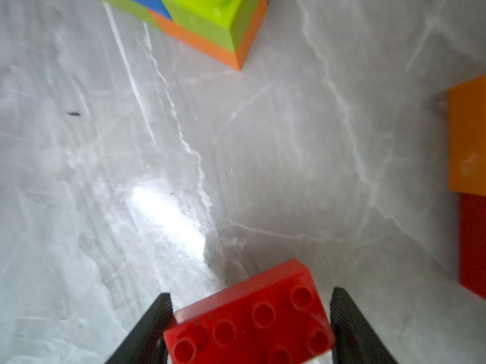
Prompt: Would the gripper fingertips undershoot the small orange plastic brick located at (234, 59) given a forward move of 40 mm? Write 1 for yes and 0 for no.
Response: 1

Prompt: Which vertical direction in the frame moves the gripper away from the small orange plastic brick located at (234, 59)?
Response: down

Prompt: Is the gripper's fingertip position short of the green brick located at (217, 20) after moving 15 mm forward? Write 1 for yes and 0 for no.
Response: 1

